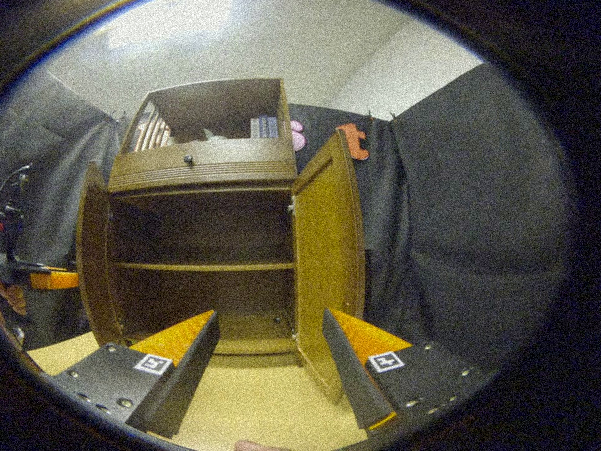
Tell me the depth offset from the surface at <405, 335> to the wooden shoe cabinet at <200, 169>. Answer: -0.542 m
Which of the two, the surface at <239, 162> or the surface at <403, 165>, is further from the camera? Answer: The surface at <403, 165>
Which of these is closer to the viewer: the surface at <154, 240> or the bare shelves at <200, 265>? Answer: The bare shelves at <200, 265>
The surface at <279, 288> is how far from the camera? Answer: 0.837 m
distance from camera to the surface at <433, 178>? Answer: 1.051 m
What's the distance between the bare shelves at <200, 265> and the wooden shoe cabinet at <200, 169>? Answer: 0.293 m
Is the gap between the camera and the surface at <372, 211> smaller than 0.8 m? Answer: No
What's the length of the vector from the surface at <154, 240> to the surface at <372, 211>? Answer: 1.172 m
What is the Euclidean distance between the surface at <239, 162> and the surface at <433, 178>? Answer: 1.172 m
